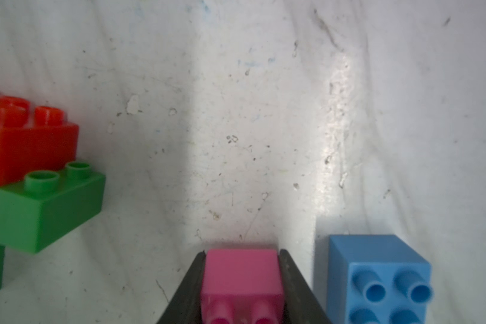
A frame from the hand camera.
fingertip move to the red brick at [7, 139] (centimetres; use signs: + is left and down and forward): (7.2, -6.1, -0.4)
